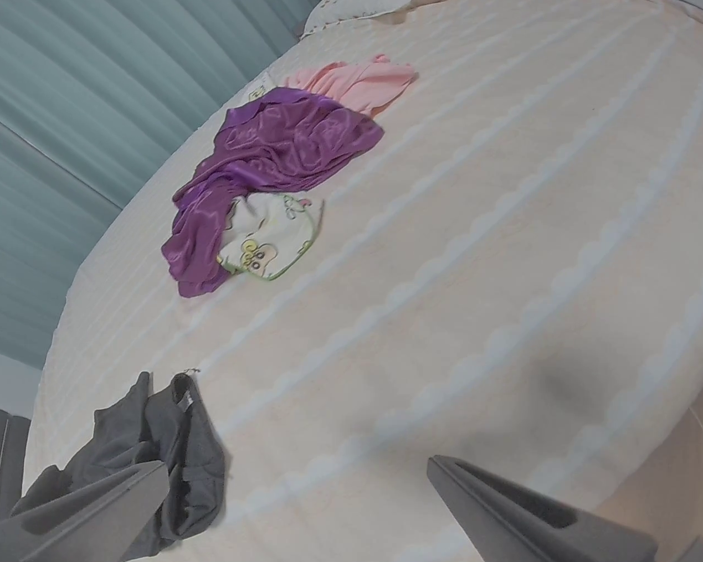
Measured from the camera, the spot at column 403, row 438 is 16.2 cm away.
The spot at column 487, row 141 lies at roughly 26.9 cm from the camera.
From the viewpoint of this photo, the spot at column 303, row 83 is 38.0 cm away.
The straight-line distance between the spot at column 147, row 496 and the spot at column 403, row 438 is 14.4 cm.
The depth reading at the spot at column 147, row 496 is 5.7 cm.
